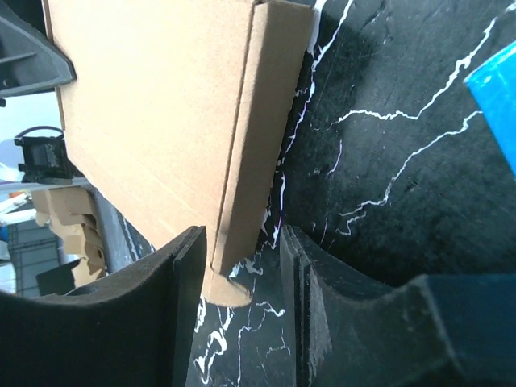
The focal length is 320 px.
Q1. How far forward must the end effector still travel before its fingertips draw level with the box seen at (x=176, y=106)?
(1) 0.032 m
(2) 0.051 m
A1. (2) 0.051 m

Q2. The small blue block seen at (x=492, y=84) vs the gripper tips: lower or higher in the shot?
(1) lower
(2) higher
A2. (2) higher

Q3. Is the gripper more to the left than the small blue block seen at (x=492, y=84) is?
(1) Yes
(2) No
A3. (1) Yes

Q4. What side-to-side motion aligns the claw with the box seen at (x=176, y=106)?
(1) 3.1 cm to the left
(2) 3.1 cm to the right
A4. (1) 3.1 cm to the left

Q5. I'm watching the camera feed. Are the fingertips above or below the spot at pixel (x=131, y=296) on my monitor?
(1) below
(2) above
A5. (2) above

